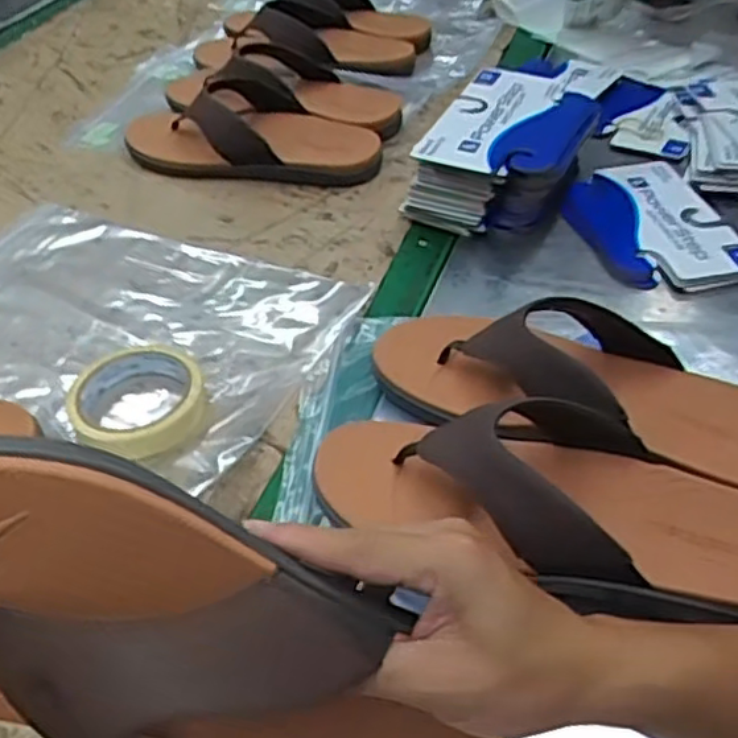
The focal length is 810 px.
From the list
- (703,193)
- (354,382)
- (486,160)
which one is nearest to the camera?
(354,382)

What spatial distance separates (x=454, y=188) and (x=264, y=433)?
286 millimetres

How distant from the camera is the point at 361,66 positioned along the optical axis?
0.951 m

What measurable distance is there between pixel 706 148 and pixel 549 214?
6.74 inches

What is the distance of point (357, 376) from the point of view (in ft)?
1.952

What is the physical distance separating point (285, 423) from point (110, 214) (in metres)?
0.370

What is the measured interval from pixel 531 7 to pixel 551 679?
102.7 cm

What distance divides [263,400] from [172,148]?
0.394 m

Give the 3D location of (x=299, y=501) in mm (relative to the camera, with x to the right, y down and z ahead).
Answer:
(-44, 83, 508)

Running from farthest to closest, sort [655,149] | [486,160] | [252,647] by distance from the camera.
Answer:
1. [655,149]
2. [486,160]
3. [252,647]

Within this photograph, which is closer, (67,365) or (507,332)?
(507,332)

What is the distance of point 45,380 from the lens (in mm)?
620

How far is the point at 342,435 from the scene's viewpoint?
51.3 centimetres

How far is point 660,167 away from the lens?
2.569ft

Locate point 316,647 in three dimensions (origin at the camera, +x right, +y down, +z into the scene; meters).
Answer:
(-0.017, 0.091, 0.262)

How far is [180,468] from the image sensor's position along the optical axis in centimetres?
53.9

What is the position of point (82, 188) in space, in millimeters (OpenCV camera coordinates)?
(-299, -189, 846)

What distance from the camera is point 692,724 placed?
1.028 ft

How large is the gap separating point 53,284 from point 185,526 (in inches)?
20.71

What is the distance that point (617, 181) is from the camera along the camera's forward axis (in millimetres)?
764

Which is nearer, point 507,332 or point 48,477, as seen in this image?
point 48,477

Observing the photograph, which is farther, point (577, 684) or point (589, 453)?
point (589, 453)

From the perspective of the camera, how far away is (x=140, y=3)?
1.284 metres
